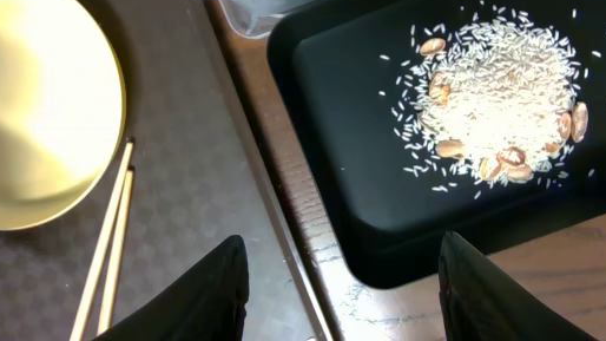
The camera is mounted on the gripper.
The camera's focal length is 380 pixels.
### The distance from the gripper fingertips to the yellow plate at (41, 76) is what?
12 in

